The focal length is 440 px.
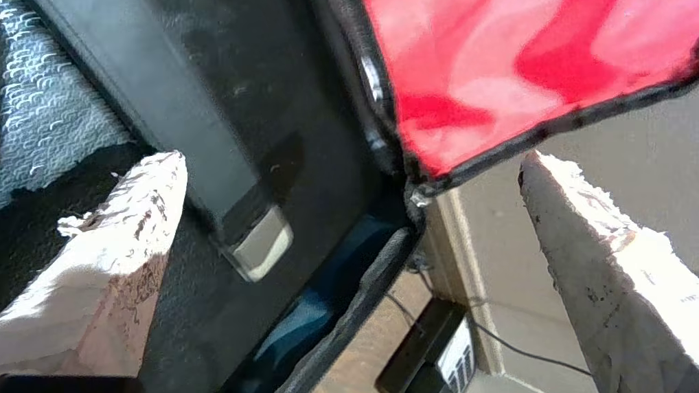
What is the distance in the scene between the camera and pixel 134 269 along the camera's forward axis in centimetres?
8.2

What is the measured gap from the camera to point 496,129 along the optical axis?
276 millimetres

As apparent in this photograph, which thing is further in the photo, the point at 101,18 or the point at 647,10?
the point at 647,10

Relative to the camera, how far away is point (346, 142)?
236 mm

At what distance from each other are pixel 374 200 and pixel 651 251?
183 millimetres

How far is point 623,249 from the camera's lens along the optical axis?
8.6 cm

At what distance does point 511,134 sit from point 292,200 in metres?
0.147

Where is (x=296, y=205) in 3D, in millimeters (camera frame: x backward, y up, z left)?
(-216, -5, 27)

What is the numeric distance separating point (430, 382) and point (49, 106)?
0.568m

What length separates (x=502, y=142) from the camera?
0.281 meters

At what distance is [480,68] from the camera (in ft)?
0.838

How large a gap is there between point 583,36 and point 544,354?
517mm

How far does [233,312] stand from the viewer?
0.660 feet

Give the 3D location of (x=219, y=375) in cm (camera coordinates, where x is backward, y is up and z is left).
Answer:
(-20.3, -8.3, 6.1)

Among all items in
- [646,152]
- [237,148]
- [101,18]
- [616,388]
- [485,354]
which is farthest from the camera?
[485,354]

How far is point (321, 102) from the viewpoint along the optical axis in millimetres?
217

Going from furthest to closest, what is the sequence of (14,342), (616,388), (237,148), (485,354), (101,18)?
(485,354) > (237,148) > (101,18) > (616,388) > (14,342)

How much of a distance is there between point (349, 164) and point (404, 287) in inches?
15.95

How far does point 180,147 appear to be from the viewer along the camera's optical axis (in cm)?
16.1

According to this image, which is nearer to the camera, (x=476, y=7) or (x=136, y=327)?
(x=136, y=327)

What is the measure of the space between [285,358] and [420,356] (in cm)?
44.0

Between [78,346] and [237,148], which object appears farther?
[237,148]

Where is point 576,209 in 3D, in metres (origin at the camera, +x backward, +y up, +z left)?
(-0.096, -0.003, -0.047)
